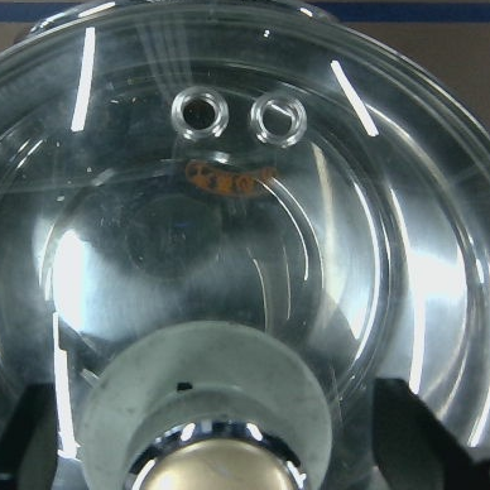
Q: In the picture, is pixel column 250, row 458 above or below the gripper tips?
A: Below
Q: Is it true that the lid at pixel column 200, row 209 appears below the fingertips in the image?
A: No
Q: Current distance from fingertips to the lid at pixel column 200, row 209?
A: About 0.093 meters
